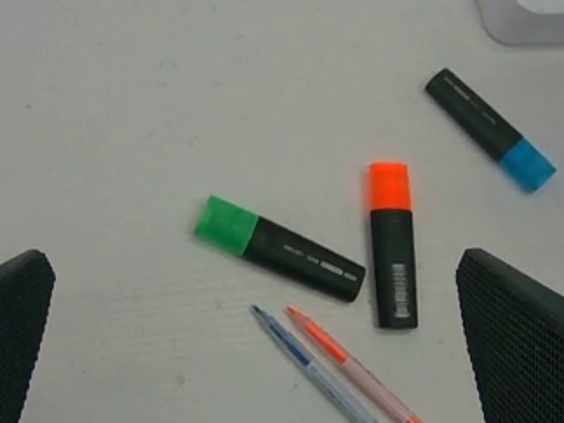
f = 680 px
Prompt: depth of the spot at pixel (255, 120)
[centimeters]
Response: Approx. 44.2 centimeters.

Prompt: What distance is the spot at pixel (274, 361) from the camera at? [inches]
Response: Approx. 15.4 inches.

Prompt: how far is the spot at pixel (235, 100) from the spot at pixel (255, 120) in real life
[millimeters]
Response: Approx. 19 millimeters.

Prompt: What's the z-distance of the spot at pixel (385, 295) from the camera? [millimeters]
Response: Approx. 408 millimeters.

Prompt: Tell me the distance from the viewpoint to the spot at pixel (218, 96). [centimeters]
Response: Approx. 44.2 centimeters.

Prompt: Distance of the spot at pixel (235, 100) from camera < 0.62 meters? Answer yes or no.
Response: Yes.

